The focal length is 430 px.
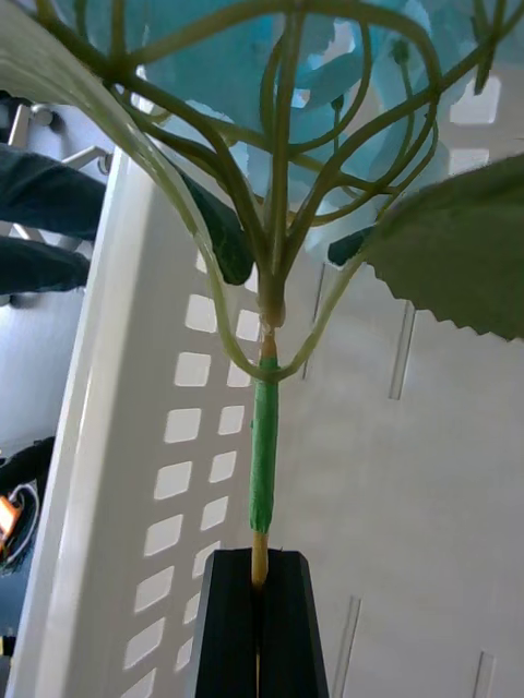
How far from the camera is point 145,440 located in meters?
0.176

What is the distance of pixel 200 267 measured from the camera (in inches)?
7.33

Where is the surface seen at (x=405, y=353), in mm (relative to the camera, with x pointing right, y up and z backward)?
(73, -2, -213)

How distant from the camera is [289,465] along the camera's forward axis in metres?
0.228

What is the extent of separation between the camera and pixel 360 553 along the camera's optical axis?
215mm

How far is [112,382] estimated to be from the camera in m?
0.161

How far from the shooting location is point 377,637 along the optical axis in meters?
0.209

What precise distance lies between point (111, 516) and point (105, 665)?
6.3cm

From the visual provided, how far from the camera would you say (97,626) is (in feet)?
0.547

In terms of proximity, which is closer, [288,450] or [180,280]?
[180,280]

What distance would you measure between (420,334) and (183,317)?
11.5cm

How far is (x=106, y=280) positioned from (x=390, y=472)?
15.9 centimetres

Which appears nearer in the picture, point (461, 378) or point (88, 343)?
point (88, 343)

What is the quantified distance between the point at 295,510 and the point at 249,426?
0.051 m

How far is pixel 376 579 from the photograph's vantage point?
0.692ft

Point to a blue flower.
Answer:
[272, 97]

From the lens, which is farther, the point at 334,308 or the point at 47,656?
the point at 334,308

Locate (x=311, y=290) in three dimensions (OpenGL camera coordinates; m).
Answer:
(0.028, 0.032, -0.233)
